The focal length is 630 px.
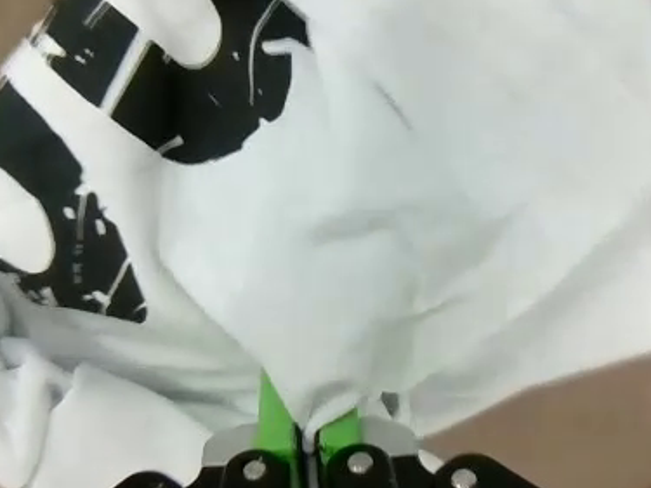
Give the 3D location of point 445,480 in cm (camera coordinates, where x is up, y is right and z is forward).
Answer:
(-4.0, 2.0, 10.0)

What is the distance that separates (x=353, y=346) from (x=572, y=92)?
0.08 m

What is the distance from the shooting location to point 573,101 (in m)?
0.14

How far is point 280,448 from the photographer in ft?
0.38

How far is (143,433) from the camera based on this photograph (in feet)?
0.52

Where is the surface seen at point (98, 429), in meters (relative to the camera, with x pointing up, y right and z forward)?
(-0.050, -0.062, 0.159)

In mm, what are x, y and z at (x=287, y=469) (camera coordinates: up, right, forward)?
(-39, -7, 106)

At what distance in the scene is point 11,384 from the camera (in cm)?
16.0

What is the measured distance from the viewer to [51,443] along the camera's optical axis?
16.1cm

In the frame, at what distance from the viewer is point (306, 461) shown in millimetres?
124

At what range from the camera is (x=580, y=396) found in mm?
291

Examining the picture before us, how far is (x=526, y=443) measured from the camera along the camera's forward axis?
30.6 centimetres

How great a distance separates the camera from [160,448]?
0.16m
